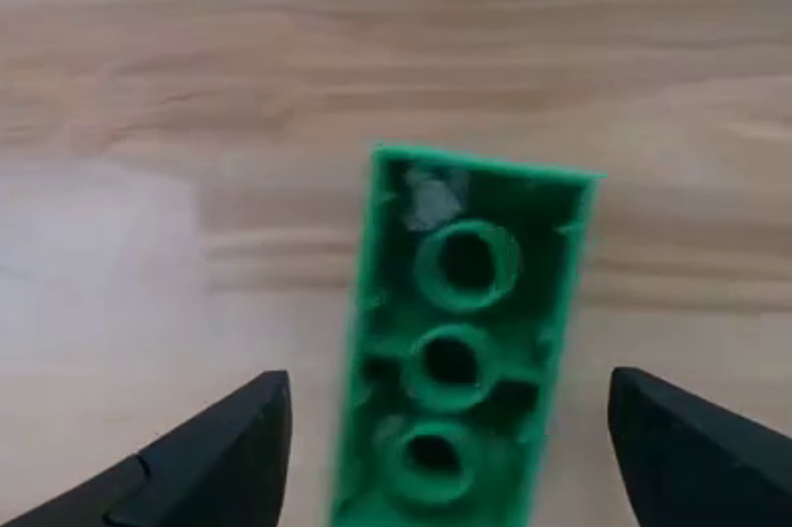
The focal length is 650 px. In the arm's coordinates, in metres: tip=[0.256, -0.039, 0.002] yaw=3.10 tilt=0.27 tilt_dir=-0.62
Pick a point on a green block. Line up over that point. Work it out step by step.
Green block: pixel (454, 355)
Where the gripper would land: (457, 394)
Error right in the image ~ 0.000 m
Error up in the image ~ 0.006 m
Image right, in the arm's axes = (cos(yaw), sin(yaw)) = (cos(3.10), sin(3.10)) = (-0.999, 0.042)
Image up, in the arm's axes = (-sin(yaw), cos(yaw)) = (-0.042, -0.999)
Move = error right * image right + error up * image up = 0.000 * (-0.999, 0.042) + 0.006 * (-0.042, -0.999) = (0.000, -0.006) m
New position = tip + move = (0.256, -0.039) + (0.000, -0.006) = (0.256, -0.045) m
Length of the move = sqrt(0.000**2 + (-0.006)**2) = 0.006 m
Lined up to begin with (within 0.02 m)? 0.006 < 0.02, so yes
